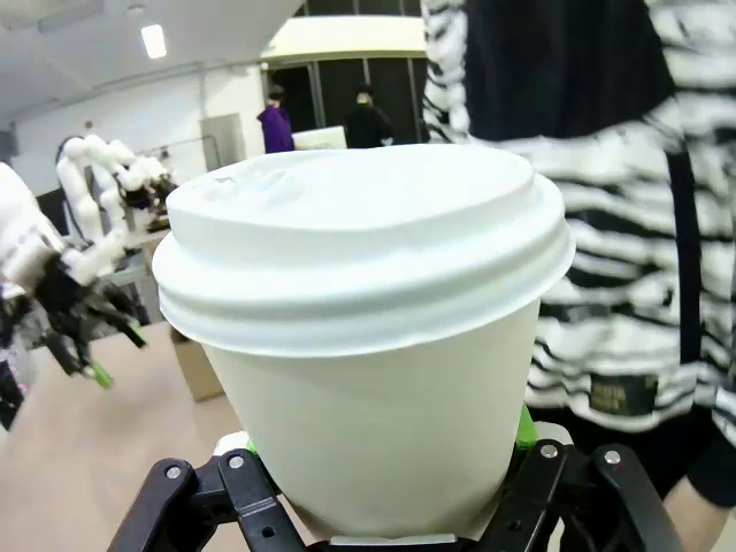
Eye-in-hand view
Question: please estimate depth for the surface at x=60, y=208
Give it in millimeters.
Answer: Roughly 2328 mm from the viewpoint.

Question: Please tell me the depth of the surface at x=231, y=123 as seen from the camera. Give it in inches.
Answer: The camera is 226.8 in from the surface at x=231, y=123.

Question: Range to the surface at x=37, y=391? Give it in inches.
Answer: The surface at x=37, y=391 sits about 24.0 in away.

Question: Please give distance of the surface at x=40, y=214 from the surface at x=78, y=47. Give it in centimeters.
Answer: Somewhere around 405.7 cm.

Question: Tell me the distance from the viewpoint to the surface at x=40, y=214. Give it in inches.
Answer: Somewhere near 16.6 in.

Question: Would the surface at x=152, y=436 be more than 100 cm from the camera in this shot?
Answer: no

